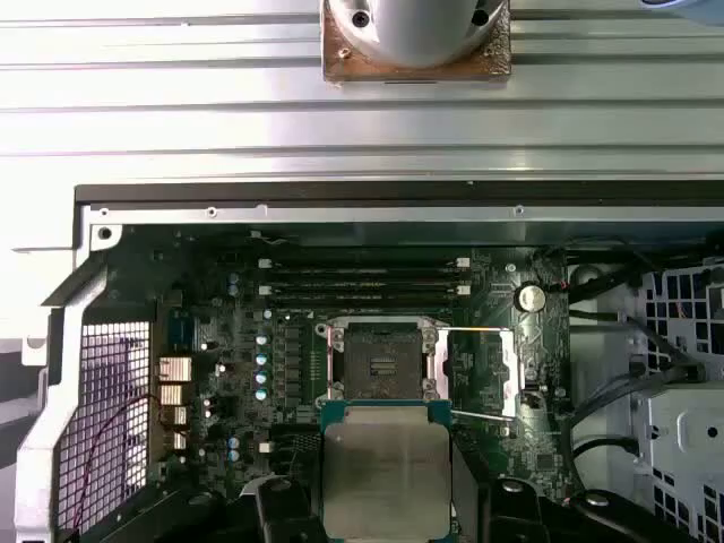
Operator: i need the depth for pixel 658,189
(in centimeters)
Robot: Pixel 658,189 sits about 19.6 cm away.
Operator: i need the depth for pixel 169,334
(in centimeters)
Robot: Pixel 169,334 sits about 33.4 cm away.
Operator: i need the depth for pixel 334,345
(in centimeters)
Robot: Pixel 334,345 sits about 34.2 cm away.
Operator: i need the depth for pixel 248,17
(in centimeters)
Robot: Pixel 248,17 sits about 38.8 cm away.
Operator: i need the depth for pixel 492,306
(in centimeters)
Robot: Pixel 492,306 sits about 34.4 cm away.
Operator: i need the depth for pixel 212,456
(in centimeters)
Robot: Pixel 212,456 sits about 34.0 cm away.
